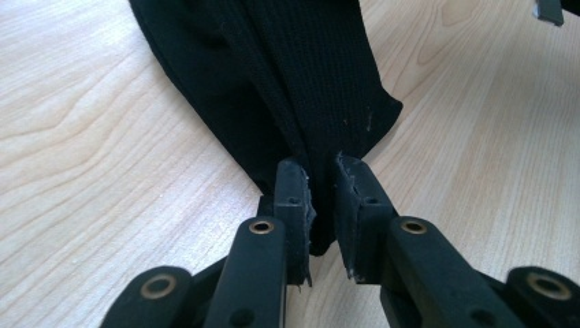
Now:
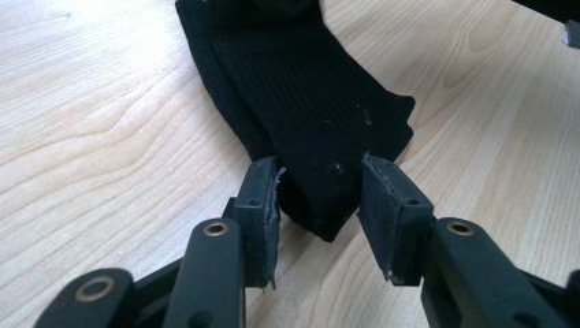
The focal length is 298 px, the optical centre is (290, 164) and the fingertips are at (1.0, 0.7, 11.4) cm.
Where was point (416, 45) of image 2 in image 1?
[389, 21]
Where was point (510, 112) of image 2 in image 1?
[483, 88]
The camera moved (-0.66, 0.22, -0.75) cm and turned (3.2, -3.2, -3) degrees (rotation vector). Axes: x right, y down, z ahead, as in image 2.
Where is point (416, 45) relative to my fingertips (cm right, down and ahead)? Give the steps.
Same point in image 1: (389, 21)
Lens distortion: small
Without the rotation = (389, 21) rotated by (-3.2, 3.2, 3) degrees = (412, 44)
Disparity in x = 412 - 416 = -4 px, too small to triangulate
Depth ~ 22.4 cm
Right of the camera = (x - centre x) * depth / focal length = (416 - 290) * 22.4 / 298 = 9.5 cm
Down from the camera = (y - centre y) * depth / focal length = (45 - 164) * 22.4 / 298 = -8.9 cm
From the fingertips = (right, down, depth) - fingertips = (9.5, -8.9, 22.4) - (1.0, 0.7, 11.4) = (8.5, -9.6, 11.0) cm
Between the fingers? no
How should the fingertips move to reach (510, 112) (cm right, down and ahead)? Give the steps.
Same point in image 1: (483, 88)
Lens distortion: small
Without the rotation = (483, 88) rotated by (-3.2, 3.2, 3) degrees = (508, 114)
Disparity in x = 508 - 510 = -2 px, too small to triangulate
Depth ~ 19.6 cm
Right of the camera ~ 14.7 cm
Down from the camera ~ -3.4 cm
From the fingertips = (right, down, depth) - fingertips = (14.7, -3.4, 19.6) - (1.0, 0.7, 11.4) = (13.7, -4.1, 8.2) cm
Between the fingers? no
